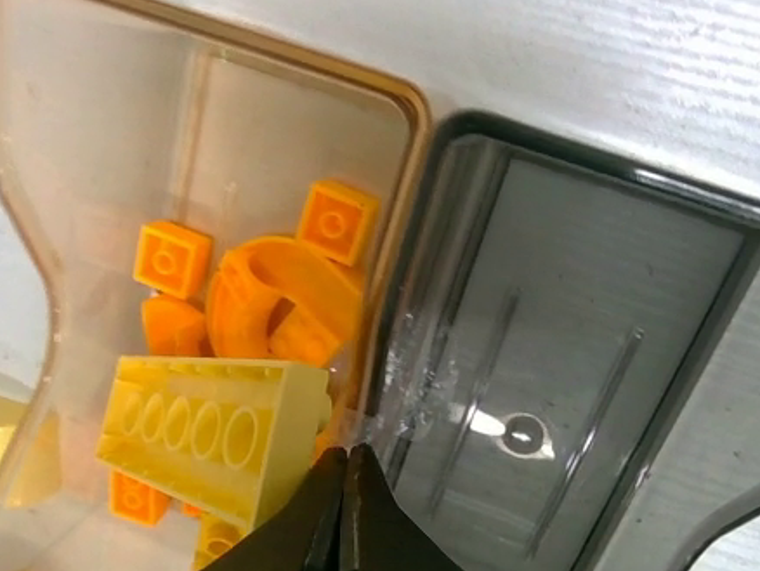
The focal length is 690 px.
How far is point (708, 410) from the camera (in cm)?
17.6
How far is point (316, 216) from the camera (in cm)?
17.1
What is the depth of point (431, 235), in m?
0.17
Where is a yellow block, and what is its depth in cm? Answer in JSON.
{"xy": [219, 433], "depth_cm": 15.4}
